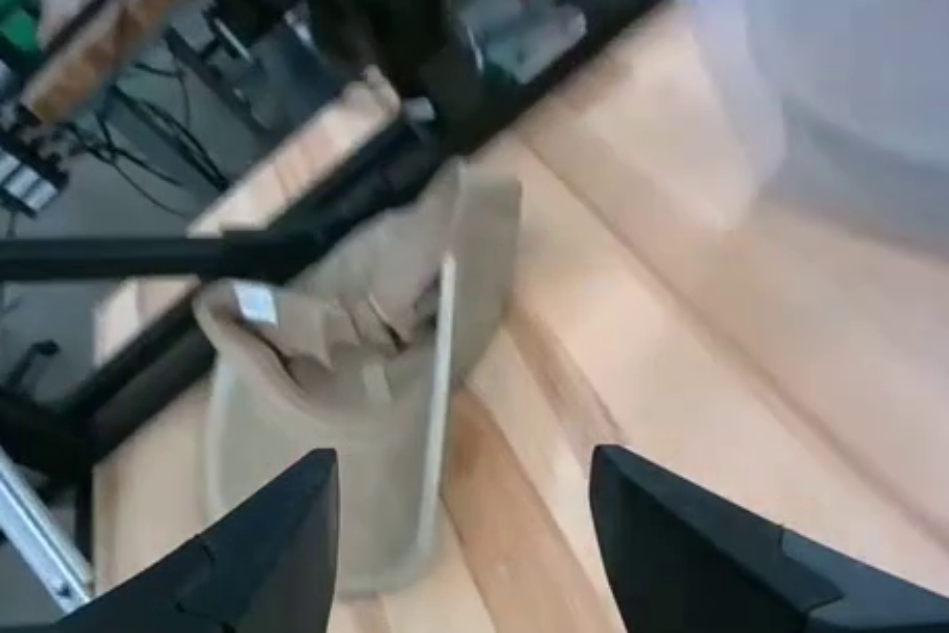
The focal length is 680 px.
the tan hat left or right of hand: Left
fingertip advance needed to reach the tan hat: 25.8 centimetres
